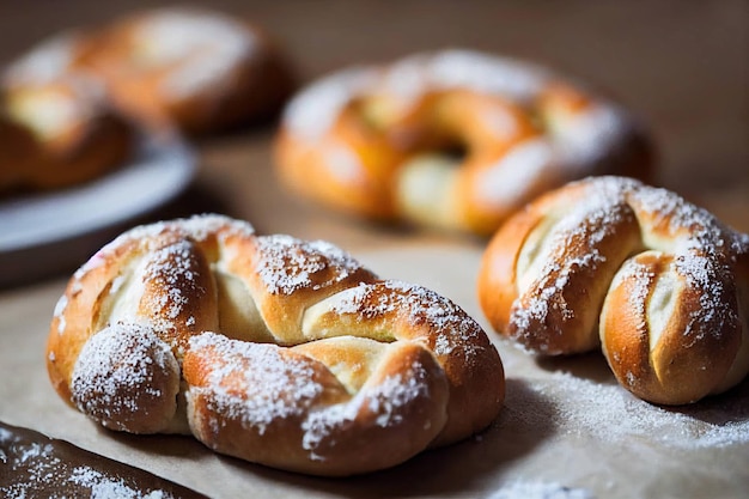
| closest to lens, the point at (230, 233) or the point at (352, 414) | the point at (352, 414) |
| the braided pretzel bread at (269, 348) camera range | 39.8 cm |
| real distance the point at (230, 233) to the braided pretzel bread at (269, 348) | 5.8 cm |
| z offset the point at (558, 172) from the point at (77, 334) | 14.6 cm |
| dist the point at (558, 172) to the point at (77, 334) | 22.1 cm |
